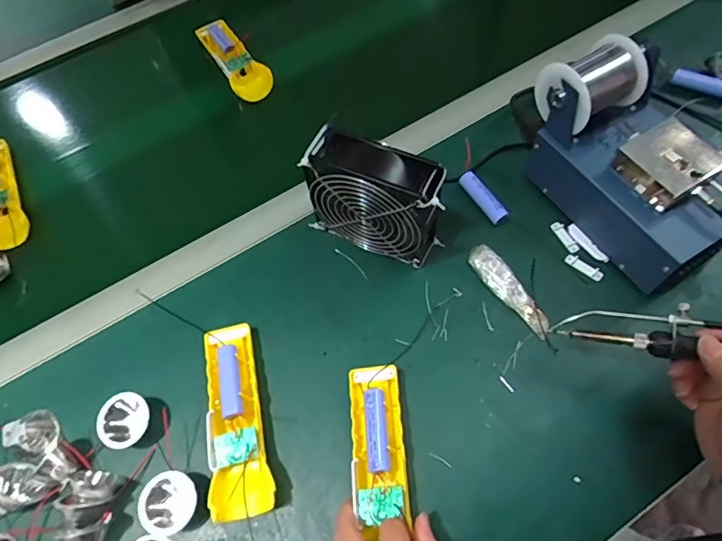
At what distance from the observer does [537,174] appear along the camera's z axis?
19.83 inches

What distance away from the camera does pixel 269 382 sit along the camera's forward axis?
0.45 metres

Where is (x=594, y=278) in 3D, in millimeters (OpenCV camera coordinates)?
(226, 8, 470)

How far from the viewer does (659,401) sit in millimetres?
414

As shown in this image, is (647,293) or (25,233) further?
(25,233)

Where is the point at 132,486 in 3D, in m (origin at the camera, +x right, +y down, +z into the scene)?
(-0.196, 0.186, 0.418)

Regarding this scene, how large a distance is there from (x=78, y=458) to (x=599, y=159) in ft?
1.75

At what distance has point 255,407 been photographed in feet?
1.40

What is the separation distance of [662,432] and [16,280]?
0.66 metres

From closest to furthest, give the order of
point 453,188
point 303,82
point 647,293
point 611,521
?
point 611,521
point 647,293
point 453,188
point 303,82

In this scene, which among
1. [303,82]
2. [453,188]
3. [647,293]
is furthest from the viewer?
[303,82]

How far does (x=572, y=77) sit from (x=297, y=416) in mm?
377

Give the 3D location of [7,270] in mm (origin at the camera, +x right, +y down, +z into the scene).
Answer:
(-380, 0, 522)

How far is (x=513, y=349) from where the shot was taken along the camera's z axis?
0.45 metres

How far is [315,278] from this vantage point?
1.619 ft

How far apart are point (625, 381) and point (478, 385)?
0.412 feet

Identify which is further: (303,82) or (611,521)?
(303,82)

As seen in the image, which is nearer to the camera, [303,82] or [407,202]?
[407,202]

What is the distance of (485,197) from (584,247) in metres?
0.11

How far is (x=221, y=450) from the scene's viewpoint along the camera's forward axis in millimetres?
403

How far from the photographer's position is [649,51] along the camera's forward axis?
0.41 metres

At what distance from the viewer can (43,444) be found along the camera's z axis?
44.0 cm

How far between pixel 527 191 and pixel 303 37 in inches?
36.49
